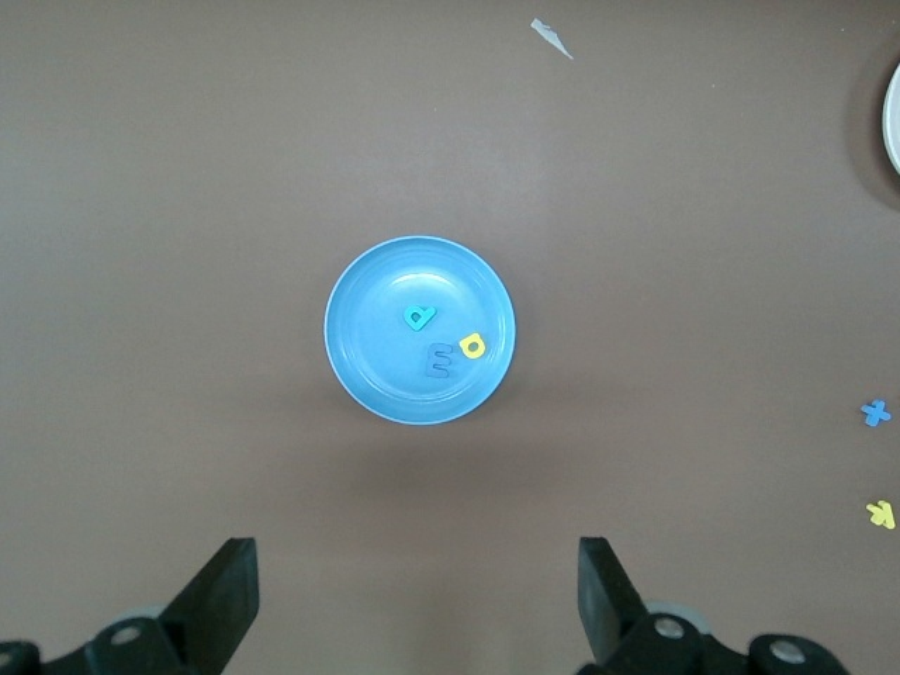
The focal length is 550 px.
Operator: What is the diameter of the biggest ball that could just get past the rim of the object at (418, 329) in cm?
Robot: 18.6 cm
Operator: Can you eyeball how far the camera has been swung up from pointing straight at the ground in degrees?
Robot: 8 deg
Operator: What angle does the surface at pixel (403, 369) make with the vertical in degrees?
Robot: 87 deg
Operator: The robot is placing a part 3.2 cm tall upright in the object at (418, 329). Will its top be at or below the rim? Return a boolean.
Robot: false
